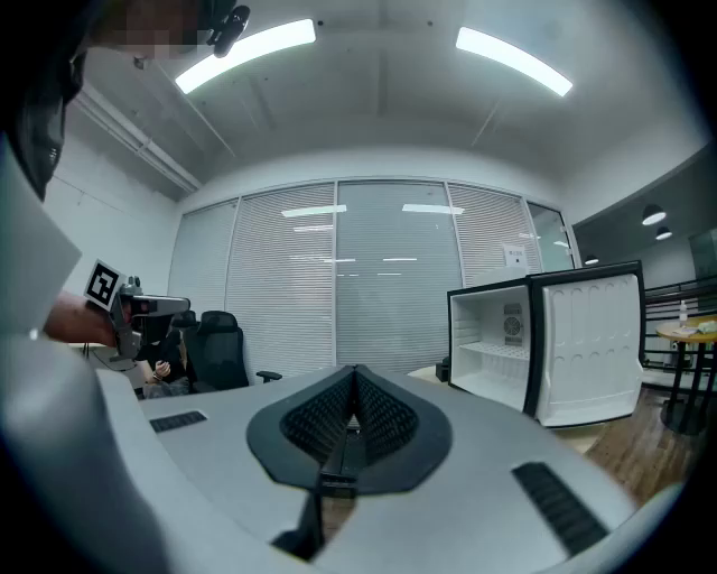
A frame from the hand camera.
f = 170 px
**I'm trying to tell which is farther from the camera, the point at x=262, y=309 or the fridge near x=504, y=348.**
Comparing the fridge near x=504, y=348 and the point at x=262, y=309, the more distant object is the point at x=262, y=309.

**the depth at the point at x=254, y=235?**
The point at x=254, y=235 lies at roughly 1.52 metres from the camera.

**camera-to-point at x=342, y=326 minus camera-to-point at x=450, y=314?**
In this image, the point at x=342, y=326 is behind the point at x=450, y=314 by roughly 0.59 metres.

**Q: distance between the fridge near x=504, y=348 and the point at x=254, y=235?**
Between the fridge near x=504, y=348 and the point at x=254, y=235, the distance is 2.08 metres.

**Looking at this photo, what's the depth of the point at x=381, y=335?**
From where the picture was taken, the point at x=381, y=335 is about 1.32 metres away.

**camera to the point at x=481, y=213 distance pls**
The camera's distance to the point at x=481, y=213 comes out to 1.43 metres.

